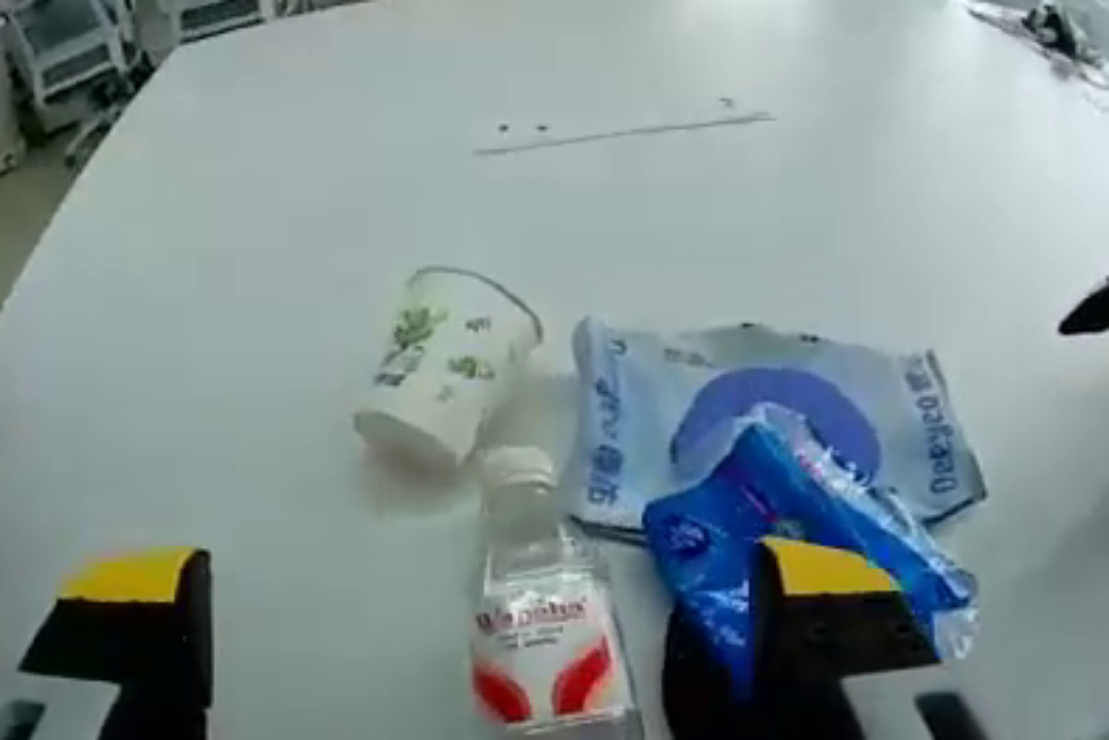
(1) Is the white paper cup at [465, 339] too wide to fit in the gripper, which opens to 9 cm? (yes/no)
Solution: no
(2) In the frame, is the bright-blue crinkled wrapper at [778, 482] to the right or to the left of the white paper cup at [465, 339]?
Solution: right
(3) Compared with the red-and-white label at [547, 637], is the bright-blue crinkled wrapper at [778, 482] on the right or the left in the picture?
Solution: right
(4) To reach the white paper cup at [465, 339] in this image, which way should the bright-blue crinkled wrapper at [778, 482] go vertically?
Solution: up
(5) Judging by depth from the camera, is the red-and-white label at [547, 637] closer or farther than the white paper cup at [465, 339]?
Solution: closer
